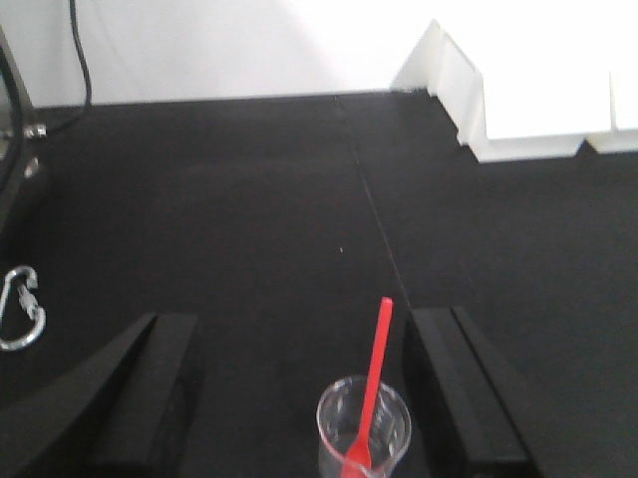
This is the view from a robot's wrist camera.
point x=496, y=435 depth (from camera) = 3.0 inches
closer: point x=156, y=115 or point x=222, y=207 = point x=222, y=207
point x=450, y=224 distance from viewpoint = 21.4 inches
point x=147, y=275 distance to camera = 19.1 inches
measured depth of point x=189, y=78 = 28.3 inches
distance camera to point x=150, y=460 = 2.9 inches
